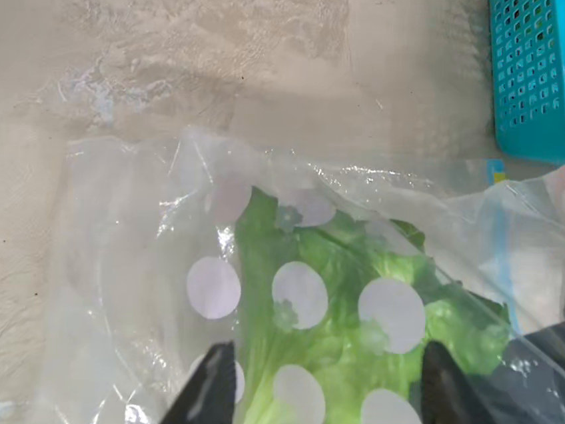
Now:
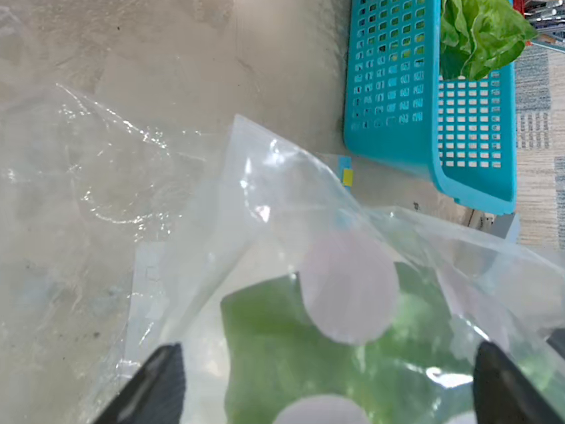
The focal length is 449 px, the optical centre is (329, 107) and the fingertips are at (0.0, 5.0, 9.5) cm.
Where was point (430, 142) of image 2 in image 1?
out of view
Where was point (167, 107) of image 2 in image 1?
[290, 131]
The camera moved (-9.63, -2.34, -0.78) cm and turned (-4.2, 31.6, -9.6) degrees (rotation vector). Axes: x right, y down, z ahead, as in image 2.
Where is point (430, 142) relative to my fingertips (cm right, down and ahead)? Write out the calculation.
Match in image 1: out of view, so can't triangulate
Depth ≈ 33.8 cm
Right of the camera = (x - centre x) * depth / focal length = (430 - 329) * 33.8 / 449 = 7.6 cm
Down from the camera = (y - centre y) * depth / focal length = (142 - 107) * 33.8 / 449 = 2.6 cm
From the fingertips = (right, down, depth) - fingertips = (7.6, 2.6, 33.8) - (0.0, 5.0, 9.5) = (7.6, -2.4, 24.3) cm
Between the fingers? no
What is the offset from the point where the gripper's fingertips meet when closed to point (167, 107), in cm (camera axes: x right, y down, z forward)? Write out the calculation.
Match in image 1: (290, 131)
Lens distortion: small
With the camera's turn undone = (290, 131) rotated by (4.2, -31.6, 9.6) degrees = (-4, 66)
Disparity in x = -4 - 167 = -171 px
Pixels from centre = -4 - 329 = -333 px
Depth = (focal length * move right - pixels from centre * move ahead) / disparity = (449 * (-9.63) - (-333) * (-0.78)) / (-171) = (-4323.87 - 259.74) / (-171) = -4583.61 / (-171) = 26.8 cm
Right of the camera = (x - centre x) * depth / focal length = (167 - 329) * 26.8 / 449 = -9.7 cm
Down from the camera = (y - centre y) * depth / focal length = (107 - 107) * 26.8 / 449 = 0.0 cm
From the fingertips = (right, down, depth) - fingertips = (-9.7, 0.0, 26.8) - (0.0, 5.0, 9.5) = (-9.7, -5.0, 17.3) cm
Between the fingers? no
